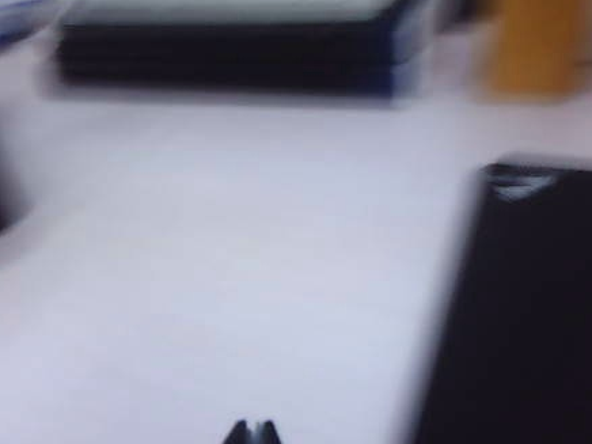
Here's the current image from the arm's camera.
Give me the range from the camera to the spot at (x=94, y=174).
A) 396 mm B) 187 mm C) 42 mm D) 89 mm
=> A
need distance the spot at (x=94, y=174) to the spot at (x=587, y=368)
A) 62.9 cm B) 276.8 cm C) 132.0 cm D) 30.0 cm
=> D
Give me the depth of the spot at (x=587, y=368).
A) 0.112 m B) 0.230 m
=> B
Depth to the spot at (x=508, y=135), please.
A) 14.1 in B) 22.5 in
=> A
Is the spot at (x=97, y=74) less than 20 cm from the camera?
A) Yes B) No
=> B
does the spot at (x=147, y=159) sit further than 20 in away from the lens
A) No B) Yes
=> A
